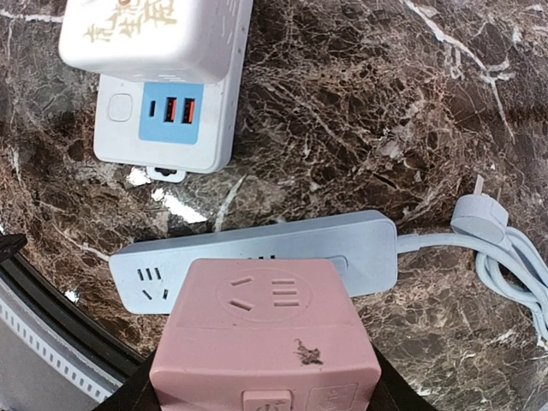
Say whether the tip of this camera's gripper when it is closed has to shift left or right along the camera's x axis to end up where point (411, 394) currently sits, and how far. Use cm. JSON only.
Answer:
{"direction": "right", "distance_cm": 3.6}

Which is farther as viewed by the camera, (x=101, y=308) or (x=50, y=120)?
(x=101, y=308)

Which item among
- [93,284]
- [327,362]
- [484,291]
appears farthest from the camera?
[93,284]

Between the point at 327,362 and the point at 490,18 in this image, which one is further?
the point at 490,18

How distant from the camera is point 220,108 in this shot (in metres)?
0.136

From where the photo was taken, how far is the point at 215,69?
0.111m

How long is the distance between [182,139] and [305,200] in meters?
0.079

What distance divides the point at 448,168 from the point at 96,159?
234mm

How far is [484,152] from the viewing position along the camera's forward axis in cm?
15.4

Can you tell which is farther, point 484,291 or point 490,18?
point 484,291

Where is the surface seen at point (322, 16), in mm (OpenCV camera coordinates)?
(33, -111, 146)

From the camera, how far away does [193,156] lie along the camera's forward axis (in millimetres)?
142

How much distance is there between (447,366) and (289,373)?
224mm

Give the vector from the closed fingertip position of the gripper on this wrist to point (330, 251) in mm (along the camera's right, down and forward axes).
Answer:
(34, -28, 57)

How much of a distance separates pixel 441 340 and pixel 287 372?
0.197 meters

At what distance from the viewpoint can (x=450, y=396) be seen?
0.204m

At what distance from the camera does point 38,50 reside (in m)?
0.164

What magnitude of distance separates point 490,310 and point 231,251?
0.210 metres

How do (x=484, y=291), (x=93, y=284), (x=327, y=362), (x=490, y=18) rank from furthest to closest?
1. (x=93, y=284)
2. (x=484, y=291)
3. (x=490, y=18)
4. (x=327, y=362)

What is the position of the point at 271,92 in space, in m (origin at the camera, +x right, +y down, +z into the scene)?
(0.003, -0.065, 0.160)

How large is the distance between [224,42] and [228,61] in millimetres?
14

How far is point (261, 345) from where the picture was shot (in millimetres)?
69

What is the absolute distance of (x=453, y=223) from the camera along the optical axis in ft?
0.500

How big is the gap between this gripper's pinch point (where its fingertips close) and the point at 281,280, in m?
0.027

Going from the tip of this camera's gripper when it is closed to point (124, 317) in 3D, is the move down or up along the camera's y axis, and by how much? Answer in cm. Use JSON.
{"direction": "down", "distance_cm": 3.9}

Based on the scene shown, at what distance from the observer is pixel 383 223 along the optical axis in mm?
144

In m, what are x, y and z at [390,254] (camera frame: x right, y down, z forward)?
(0.067, 0.026, 0.148)
